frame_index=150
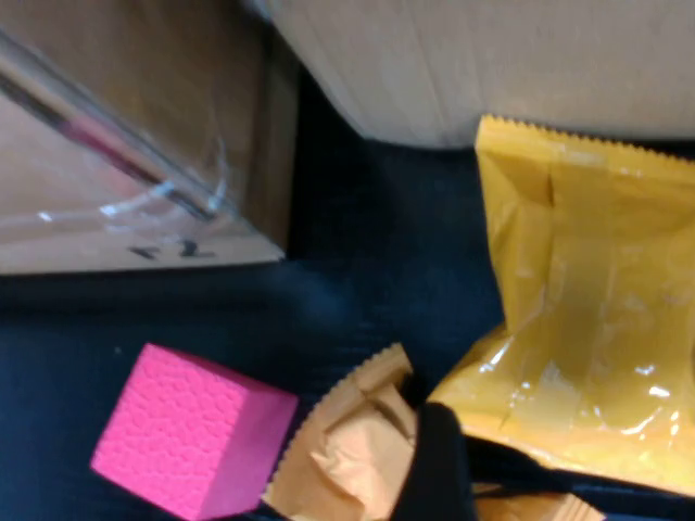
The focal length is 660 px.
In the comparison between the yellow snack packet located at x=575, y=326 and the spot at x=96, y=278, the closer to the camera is the yellow snack packet located at x=575, y=326.
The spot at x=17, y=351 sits two hundred sixty-five millimetres from the camera.
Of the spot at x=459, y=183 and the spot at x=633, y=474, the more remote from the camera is the spot at x=459, y=183.
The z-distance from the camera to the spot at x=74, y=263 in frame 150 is two hundred fifty millimetres.
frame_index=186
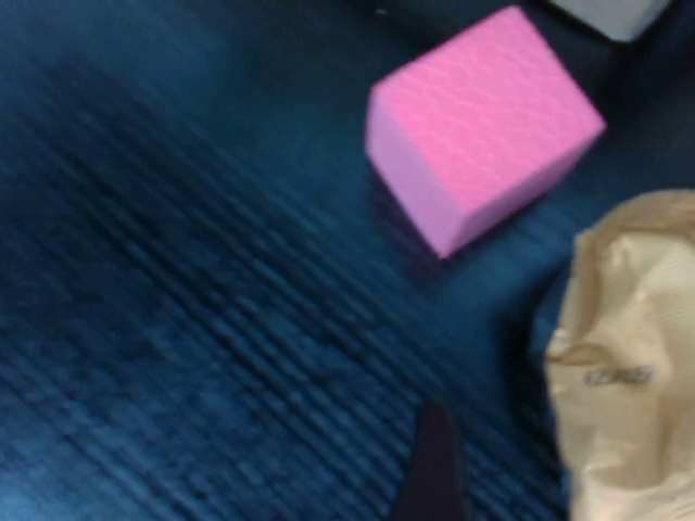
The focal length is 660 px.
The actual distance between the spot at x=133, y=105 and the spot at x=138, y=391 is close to eighty-four millimetres.
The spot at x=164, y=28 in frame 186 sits two hundred two millimetres from the camera.
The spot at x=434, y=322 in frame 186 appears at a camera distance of one hundred eighty-five millimetres.
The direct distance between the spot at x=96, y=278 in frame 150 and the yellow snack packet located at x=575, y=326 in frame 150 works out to one hundred eighty-two millimetres.
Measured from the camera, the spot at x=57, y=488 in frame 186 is one hundred seventy-three millimetres away.
